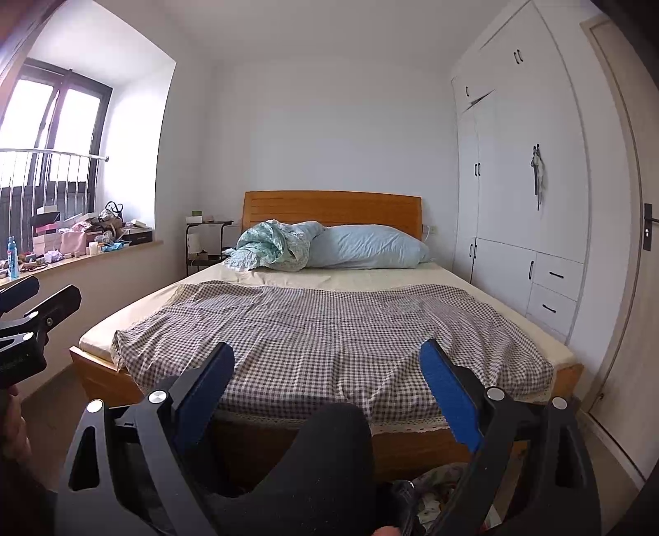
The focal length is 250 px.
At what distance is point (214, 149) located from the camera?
2.309 meters

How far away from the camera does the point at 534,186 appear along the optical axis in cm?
116.0

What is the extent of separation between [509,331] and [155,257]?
93.21 inches

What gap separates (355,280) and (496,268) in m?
1.203

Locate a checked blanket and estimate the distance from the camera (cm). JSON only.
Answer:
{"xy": [330, 330], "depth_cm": 81.1}

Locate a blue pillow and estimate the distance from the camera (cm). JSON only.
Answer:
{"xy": [367, 248], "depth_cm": 173.3}

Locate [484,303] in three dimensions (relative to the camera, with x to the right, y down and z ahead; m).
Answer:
(0.668, 0.125, 0.926)

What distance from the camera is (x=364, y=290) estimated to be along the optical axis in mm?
1261

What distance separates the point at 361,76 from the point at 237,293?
2560mm

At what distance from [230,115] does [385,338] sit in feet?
8.931

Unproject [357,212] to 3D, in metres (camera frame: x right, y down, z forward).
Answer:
(0.280, -0.566, 2.315)

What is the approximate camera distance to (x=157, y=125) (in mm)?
1536

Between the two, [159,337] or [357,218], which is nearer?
[159,337]

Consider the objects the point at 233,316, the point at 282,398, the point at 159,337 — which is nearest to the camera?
the point at 282,398

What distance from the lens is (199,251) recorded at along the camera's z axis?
2149 mm

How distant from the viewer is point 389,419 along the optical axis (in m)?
0.470

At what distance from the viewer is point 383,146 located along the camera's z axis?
228.1 cm

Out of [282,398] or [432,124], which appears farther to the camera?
[432,124]

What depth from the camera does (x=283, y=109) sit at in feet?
7.302
